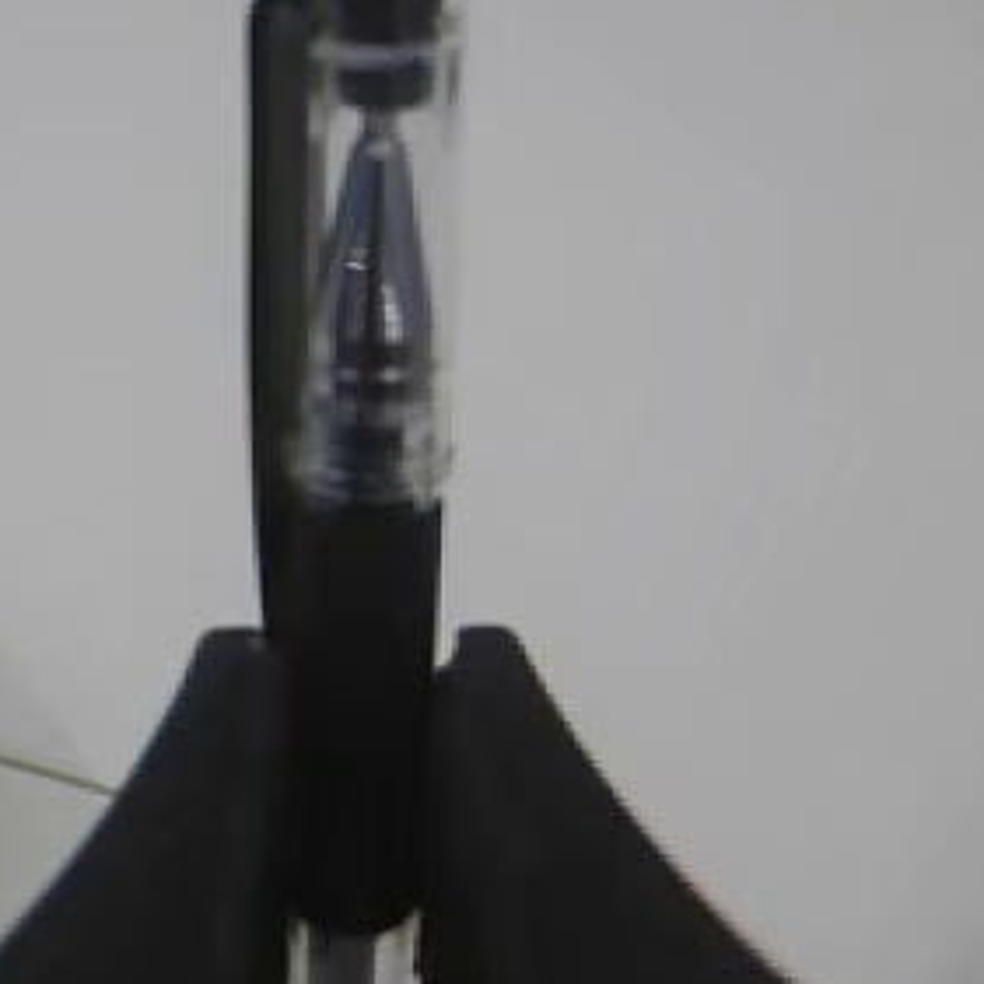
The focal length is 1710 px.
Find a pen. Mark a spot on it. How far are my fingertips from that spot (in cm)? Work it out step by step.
Where the fingertips would meet: pixel (348, 682), depth ≈ 12.1 cm
Pen: pixel (351, 26), depth ≈ 9.6 cm
Forward = object depth - fingertip depth = 9.6 - 12.1 = -2.5 cm
Right of the fingertips ≈ 0.0 cm
Down from the fingertips ≈ -4.2 cm
Total distance = √(forward² + right² + down²) = √((-2.5)² + 0.0² + (-4.2)²) = 4.9 cm
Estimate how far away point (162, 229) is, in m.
0.54
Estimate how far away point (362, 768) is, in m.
0.11
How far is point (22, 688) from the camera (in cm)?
37.2
